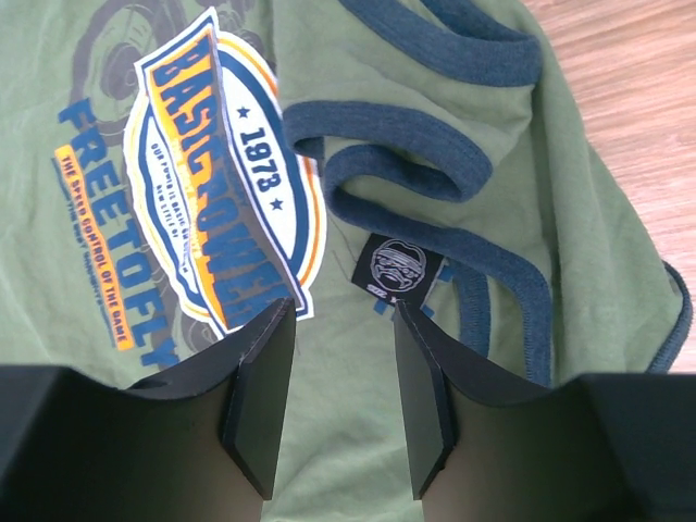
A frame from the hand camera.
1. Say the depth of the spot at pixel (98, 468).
1.6 inches.
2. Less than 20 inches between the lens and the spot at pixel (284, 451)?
Yes.
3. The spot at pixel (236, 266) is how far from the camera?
9.5 inches.
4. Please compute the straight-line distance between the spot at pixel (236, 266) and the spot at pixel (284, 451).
4.4 inches.
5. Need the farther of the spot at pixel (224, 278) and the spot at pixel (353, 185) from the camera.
The spot at pixel (224, 278).
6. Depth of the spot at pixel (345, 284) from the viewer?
9.0 inches.
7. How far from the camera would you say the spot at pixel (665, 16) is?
6.9 inches.
